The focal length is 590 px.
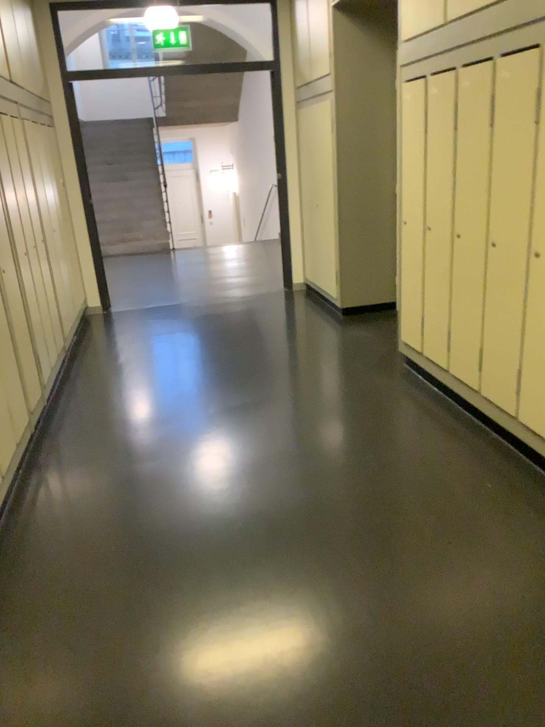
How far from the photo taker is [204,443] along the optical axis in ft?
10.5

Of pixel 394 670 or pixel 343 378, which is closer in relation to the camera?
pixel 394 670

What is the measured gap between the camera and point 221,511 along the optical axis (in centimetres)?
259

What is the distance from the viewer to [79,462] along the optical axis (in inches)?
121

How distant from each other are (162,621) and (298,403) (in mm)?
1814

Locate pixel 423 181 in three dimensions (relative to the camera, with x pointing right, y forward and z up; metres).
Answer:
(0.87, 3.43, 1.00)

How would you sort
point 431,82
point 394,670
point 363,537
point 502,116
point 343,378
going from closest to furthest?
point 394,670, point 363,537, point 502,116, point 431,82, point 343,378

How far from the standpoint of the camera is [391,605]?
78.3 inches

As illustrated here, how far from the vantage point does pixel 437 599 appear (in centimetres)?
200

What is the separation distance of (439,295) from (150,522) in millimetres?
2023

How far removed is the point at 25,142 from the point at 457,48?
102 inches

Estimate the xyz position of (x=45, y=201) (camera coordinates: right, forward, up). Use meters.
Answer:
(-1.54, 4.07, 1.05)

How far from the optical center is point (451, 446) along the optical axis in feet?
9.80

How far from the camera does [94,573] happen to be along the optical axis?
225cm

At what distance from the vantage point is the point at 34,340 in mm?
3398

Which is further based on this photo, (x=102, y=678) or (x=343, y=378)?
(x=343, y=378)

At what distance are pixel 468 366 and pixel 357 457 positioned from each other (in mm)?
811

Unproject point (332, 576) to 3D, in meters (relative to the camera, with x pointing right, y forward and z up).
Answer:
(0.22, 2.15, -0.80)

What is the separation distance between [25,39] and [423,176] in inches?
108

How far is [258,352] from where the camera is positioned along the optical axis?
4.56 meters

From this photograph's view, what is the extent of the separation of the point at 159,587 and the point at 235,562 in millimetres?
298

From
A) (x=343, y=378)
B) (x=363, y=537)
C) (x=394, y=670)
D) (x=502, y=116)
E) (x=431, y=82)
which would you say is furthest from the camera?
(x=343, y=378)

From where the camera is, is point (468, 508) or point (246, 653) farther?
point (468, 508)
